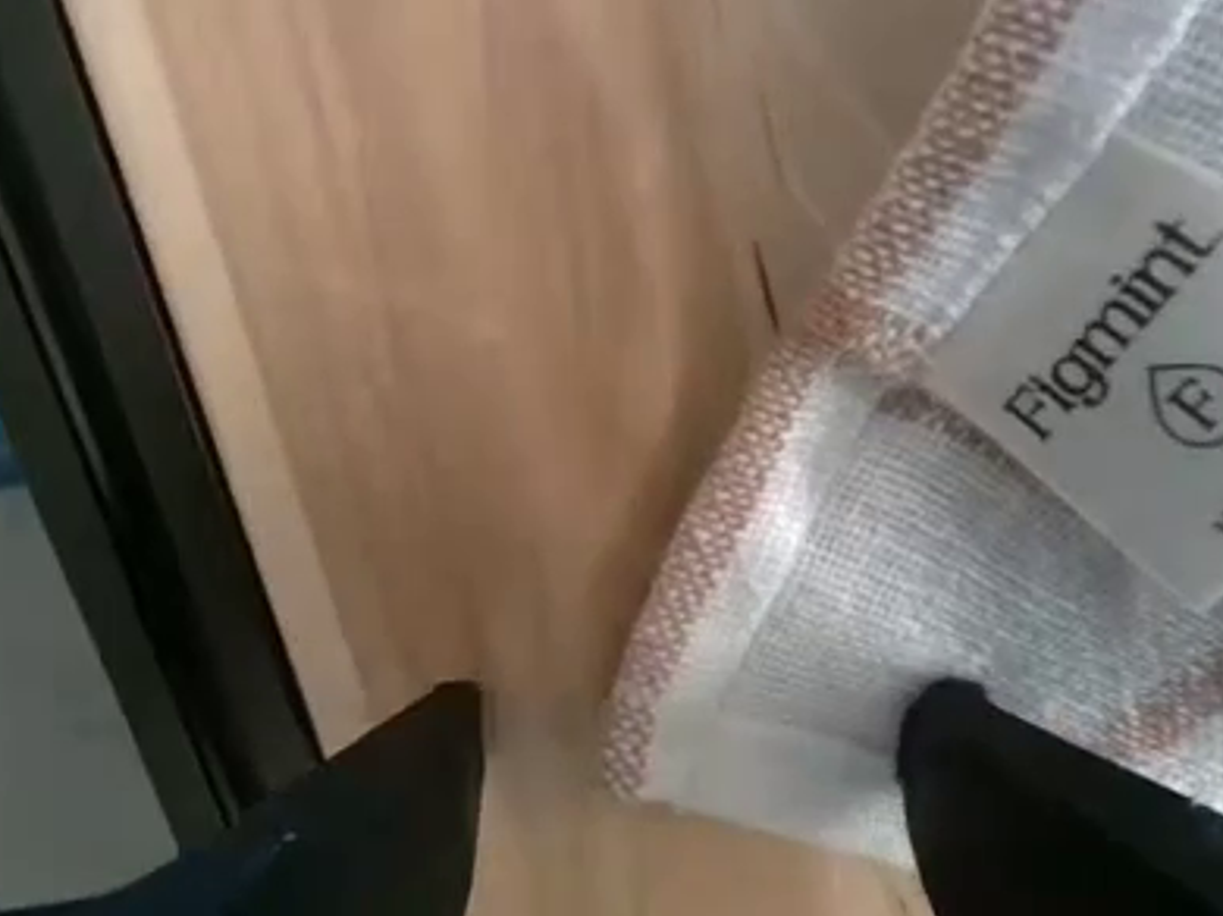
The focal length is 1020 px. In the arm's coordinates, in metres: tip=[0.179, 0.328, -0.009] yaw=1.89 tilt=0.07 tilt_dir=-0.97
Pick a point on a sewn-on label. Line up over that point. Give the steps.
Sewn-on label: pixel (1202, 384)
Going straight down, the gripper lands at: (700, 730)
Gap right in the picture ≈ 0.043 m
Gap up in the picture ≈ 0.038 m
Picture right, in the arm's axes = (cos(yaw), sin(yaw)) = (cos(1.89), sin(1.89)) = (-0.314, 0.949)
Picture up, in the arm's axes = (-sin(yaw), cos(yaw)) = (-0.949, -0.314)
Move = gap right · picture right + gap up · picture up = 0.043 · (-0.314, 0.949) + 0.038 · (-0.949, -0.314) = (-0.050, 0.029) m
Target = tip + move = (0.179, 0.328) + (-0.050, 0.029) = (0.129, 0.357) m
Length of the move = √((-0.050)² + 0.029²) = 0.058 m
Lined up before the move (within 0.02 m)? 0.058 ≥ 0.02, so no
